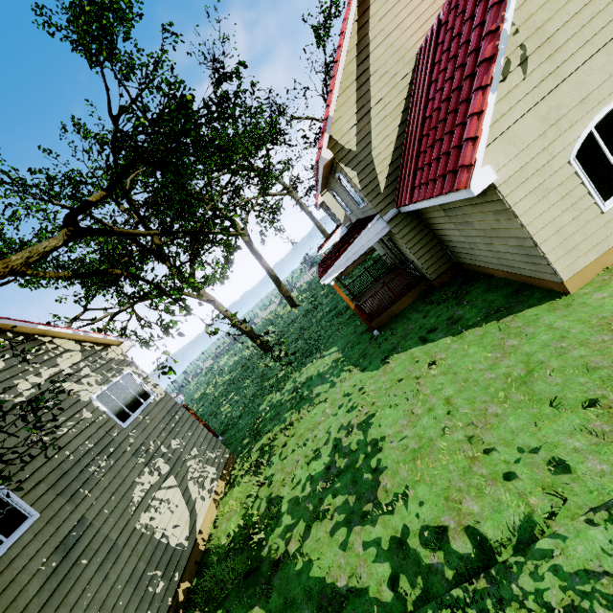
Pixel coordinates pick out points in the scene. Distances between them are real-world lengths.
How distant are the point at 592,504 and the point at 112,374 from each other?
12.2 m

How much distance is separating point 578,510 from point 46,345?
12672 millimetres

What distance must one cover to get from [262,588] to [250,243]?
27.7m

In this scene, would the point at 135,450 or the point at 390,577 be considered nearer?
the point at 390,577

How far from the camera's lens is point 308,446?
9.29 metres

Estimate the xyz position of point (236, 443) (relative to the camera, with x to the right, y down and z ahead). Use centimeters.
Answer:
(-319, 622, 1388)

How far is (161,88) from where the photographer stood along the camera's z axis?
16.3 metres

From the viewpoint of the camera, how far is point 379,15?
959 cm

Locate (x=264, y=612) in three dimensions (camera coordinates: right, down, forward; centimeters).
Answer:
(-79, 579, 580)

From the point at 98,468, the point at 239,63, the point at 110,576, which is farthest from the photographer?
the point at 98,468

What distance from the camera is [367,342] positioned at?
12.3m

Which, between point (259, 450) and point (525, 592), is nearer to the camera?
point (525, 592)

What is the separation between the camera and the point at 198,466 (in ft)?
35.4

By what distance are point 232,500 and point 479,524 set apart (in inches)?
322

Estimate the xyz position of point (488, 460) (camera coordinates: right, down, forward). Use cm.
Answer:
(298, 252, 503)

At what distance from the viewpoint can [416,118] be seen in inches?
362

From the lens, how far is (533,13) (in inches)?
212

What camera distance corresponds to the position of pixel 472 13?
616 cm

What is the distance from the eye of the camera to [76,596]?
6230 millimetres

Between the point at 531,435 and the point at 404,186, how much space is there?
7638 millimetres

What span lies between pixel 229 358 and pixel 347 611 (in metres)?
33.8

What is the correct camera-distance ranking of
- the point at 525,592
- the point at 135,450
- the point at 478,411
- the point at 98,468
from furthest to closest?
the point at 135,450, the point at 98,468, the point at 478,411, the point at 525,592

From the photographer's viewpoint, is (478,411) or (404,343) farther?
(404,343)
